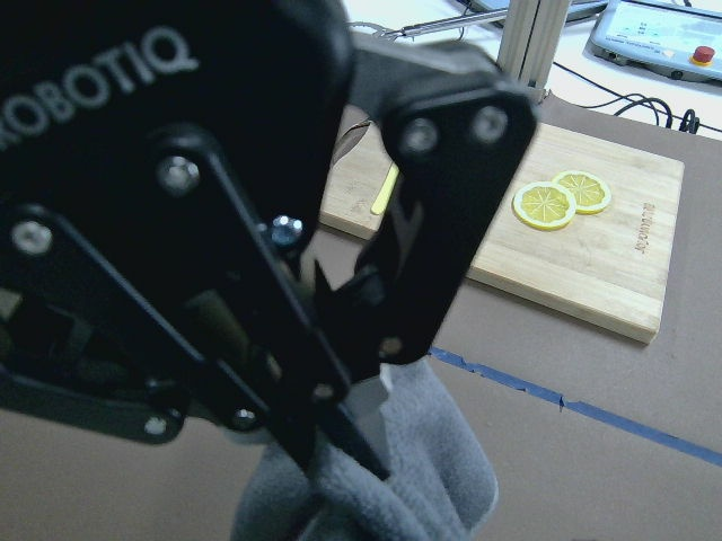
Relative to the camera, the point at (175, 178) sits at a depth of 79 mm.
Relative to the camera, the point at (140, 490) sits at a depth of 348 mm.
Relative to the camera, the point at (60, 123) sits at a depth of 73 mm.
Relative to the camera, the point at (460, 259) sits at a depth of 102 mm.
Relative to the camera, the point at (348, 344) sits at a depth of 117 mm.
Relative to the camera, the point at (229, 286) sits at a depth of 94 mm.
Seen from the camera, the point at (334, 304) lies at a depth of 117 mm.
